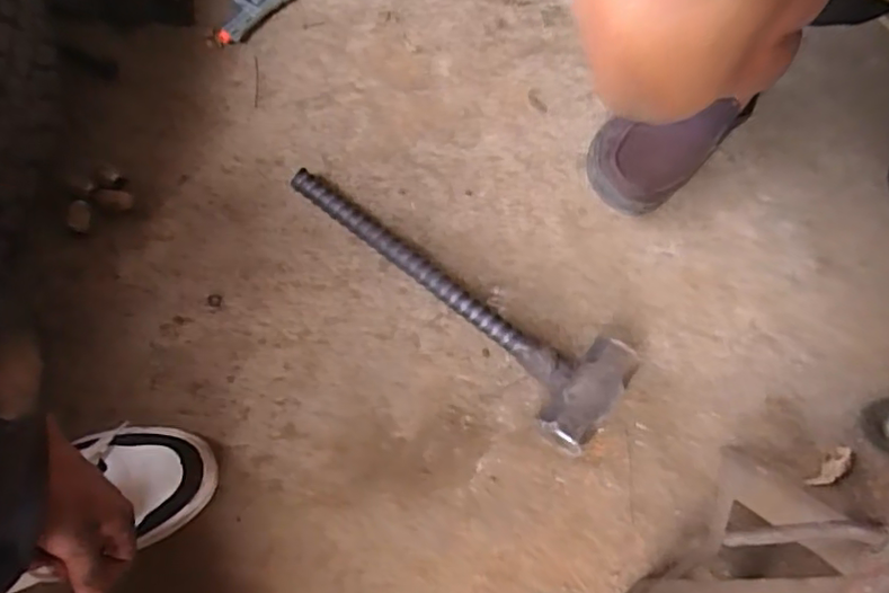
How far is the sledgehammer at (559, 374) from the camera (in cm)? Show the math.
Edges: (291, 182), (621, 396)
Actual size across the view ≈ 39.2 cm
Size in pixels = √((621 - 291)² + (396 - 182)²) = 393 px
Focal length ≈ 660 px
Depth = focal length × actual size / size in pixels = 660 × 39.2 / 393 = 65.8 cm
